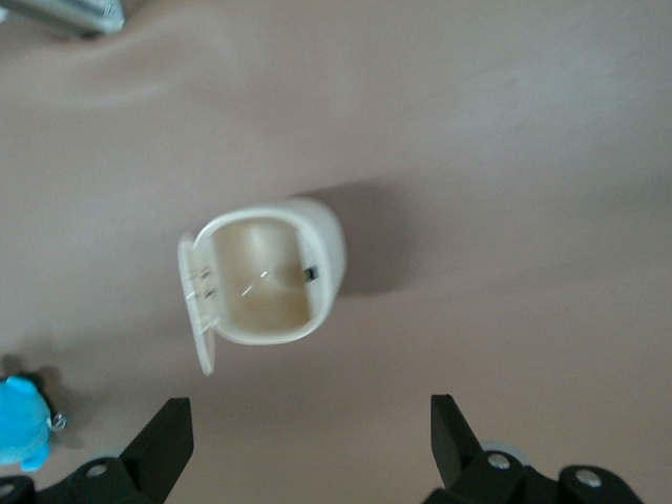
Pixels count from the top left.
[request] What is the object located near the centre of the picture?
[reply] A white container with an open hinged lid
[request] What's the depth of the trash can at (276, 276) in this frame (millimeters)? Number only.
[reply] 501
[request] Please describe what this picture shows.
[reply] The picture shows an open white container with a hinged lid on a plain beige surface, with a bright blue object and a metallic object partly visible at the left side and black gripper fingers at the bottom edge.
